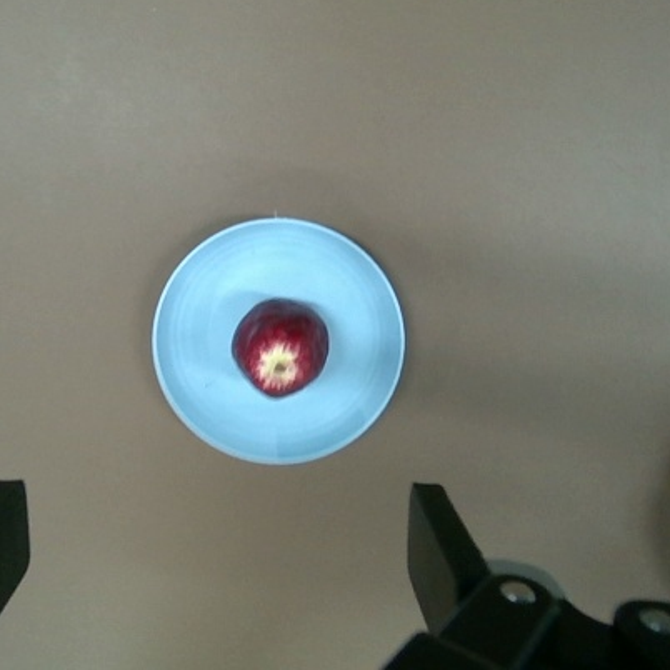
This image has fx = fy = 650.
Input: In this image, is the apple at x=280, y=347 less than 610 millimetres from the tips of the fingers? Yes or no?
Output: yes
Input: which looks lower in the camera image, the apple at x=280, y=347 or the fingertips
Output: the fingertips
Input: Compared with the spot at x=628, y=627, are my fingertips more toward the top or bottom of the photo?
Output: top
